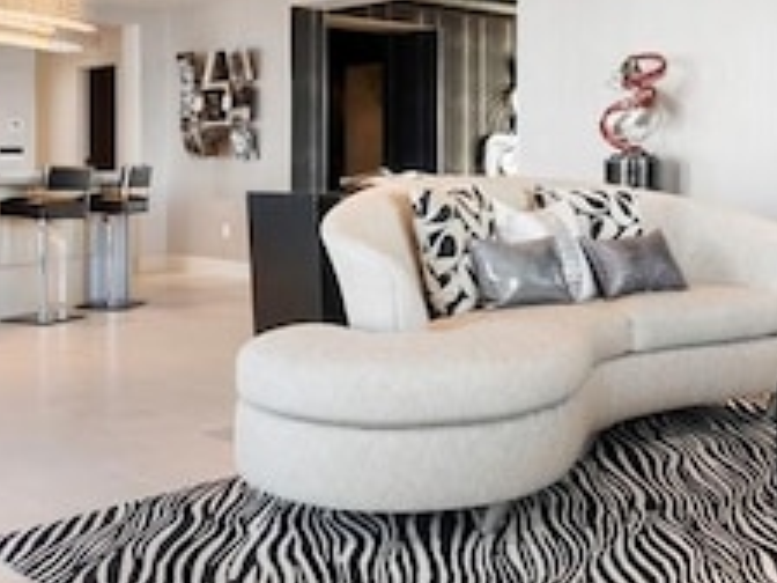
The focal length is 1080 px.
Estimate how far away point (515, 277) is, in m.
3.852
